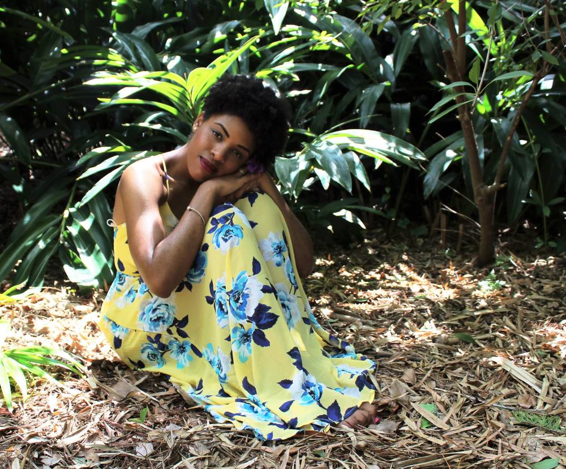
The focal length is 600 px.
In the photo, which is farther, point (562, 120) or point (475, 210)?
point (475, 210)

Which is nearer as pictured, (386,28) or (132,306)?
(132,306)

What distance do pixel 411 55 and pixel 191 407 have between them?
208cm

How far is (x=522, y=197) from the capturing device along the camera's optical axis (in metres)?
2.45

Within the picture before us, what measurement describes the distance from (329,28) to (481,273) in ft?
4.05

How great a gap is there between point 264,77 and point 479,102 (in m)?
0.84

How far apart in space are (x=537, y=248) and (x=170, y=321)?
68.0 inches

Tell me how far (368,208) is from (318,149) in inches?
20.8

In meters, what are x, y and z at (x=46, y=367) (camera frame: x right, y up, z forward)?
(-0.70, -0.40, 1.78)

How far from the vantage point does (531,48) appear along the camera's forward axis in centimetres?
246

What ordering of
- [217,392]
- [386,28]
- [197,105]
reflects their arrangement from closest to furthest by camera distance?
[217,392]
[197,105]
[386,28]

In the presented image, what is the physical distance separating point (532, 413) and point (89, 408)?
118 cm

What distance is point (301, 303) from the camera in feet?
5.92

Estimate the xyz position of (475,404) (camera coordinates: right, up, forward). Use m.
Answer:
(0.52, -0.46, 1.63)

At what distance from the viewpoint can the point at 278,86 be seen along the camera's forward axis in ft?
8.84

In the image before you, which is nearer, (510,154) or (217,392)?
(217,392)

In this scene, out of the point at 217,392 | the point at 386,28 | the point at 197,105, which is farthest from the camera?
the point at 386,28

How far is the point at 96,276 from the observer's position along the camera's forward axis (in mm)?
2322

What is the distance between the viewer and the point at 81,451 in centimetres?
142

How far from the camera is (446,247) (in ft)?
9.12

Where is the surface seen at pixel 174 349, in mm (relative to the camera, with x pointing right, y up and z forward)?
(-324, -344, 1790)

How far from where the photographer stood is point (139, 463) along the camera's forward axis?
138 centimetres

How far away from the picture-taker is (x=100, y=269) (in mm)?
2336
